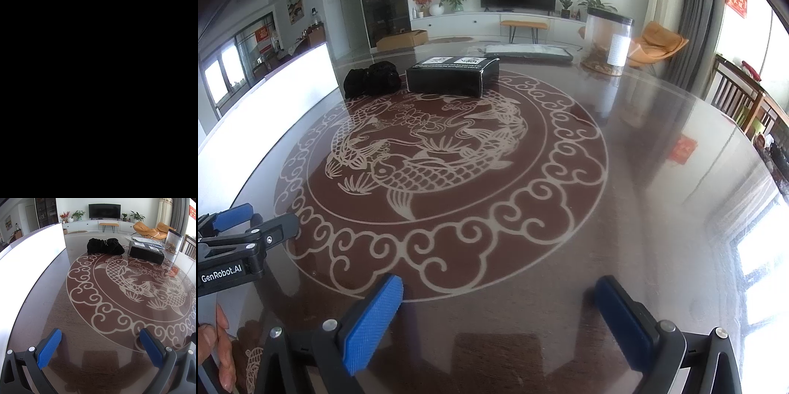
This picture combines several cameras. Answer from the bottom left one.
Q1. I need to know: is the big white board at <27, 261> over 0.3 m from the camera?
A1. Nope

Q2. Of the point at <138, 352> and the point at <98, 316>, which lies nearer to the camera?
A2. The point at <138, 352>

Q3. Is it the point at <92, 233> or the point at <25, 281> that's closer to the camera?
A3. The point at <25, 281>

